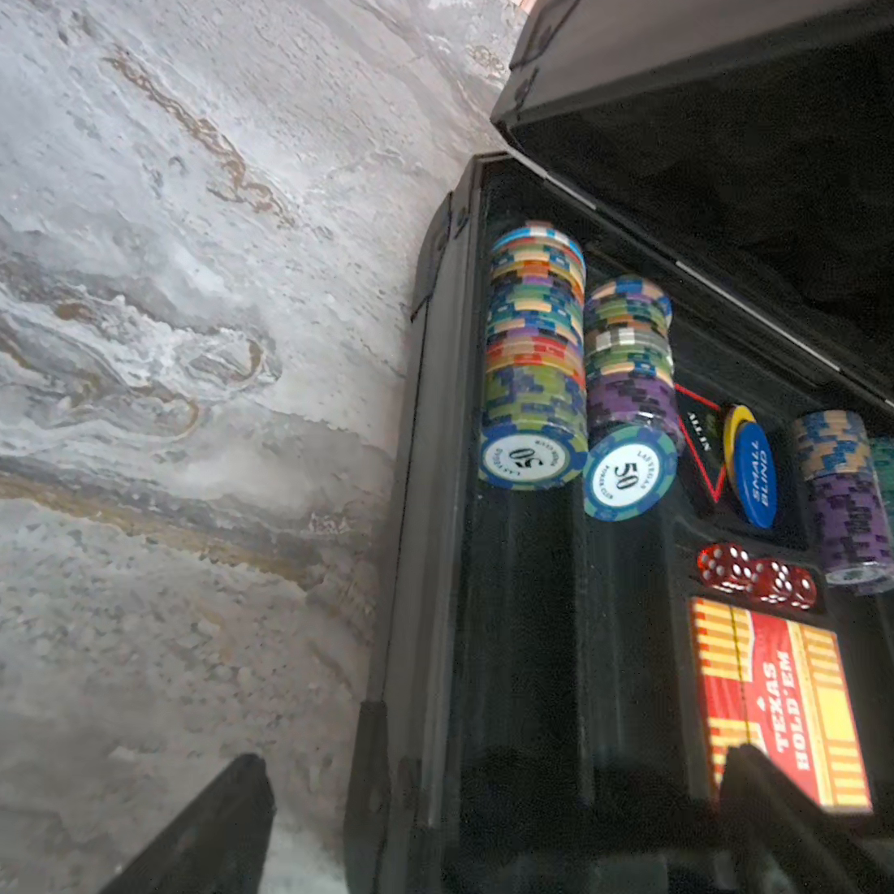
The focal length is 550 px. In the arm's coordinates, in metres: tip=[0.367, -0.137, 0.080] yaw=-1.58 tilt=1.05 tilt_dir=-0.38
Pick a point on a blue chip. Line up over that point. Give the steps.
Blue chip: pixel (752, 450)
Where the gripper would land: (457, 772)
Gap right in the picture ≈ 0.150 m
Gap up in the picture ≈ 0.116 m
Picture right, in the arm's axes = (cos(yaw), sin(yaw)) = (cos(-1.58), sin(-1.58)) = (-0.009, -1.000)
Picture up, in the arm's axes = (-sin(yaw), cos(yaw)) = (1.000, -0.009)
Move = gap right × picture right + gap up × picture up = 0.150 × (-0.009, -1.000) + 0.116 × (1.000, -0.009) = (0.115, -0.151) m
New position = tip + move = (0.367, -0.137) + (0.115, -0.151) = (0.482, -0.288) m
Distance to move = √(0.115² + (-0.151)²) = 0.190 m
Lined up already (within 0.02 m)? 0.190 ≥ 0.02, so no
